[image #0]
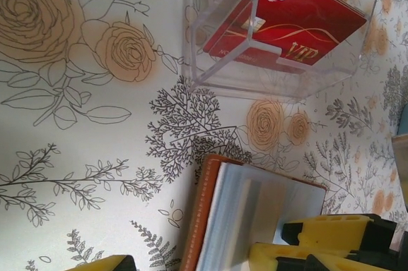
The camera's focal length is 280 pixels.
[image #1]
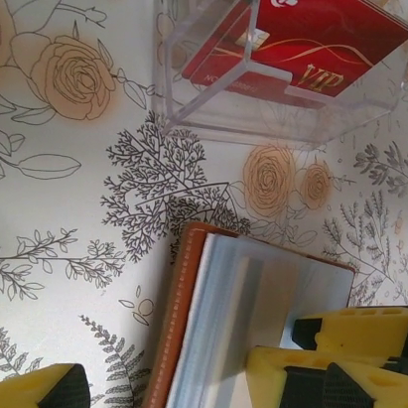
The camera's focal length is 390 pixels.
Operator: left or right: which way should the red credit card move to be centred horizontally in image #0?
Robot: left
